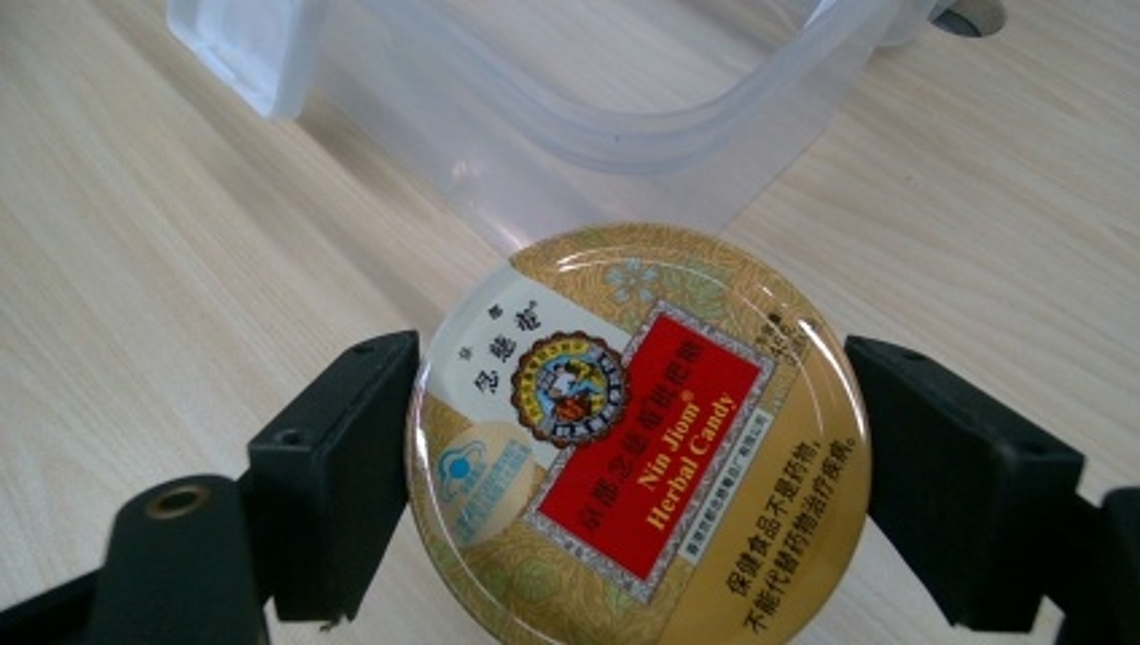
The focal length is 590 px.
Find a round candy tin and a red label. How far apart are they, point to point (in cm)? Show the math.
Round candy tin: at (638, 452), depth ≈ 8.0 cm
Red label: at (619, 495), depth ≈ 7.9 cm
Offset in the image plane ≈ 0.6 cm
Depth offset = 8.0 - 7.9 = 0.1 cm
Total distance = √(offset in the image plane² + depth offset²) = √(0.6² + 0.1²) = 0.6 cm
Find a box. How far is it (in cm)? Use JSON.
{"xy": [662, 73], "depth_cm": 28.4}
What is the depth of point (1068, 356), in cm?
22.9
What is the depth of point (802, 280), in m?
0.239
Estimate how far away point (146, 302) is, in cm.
22.2
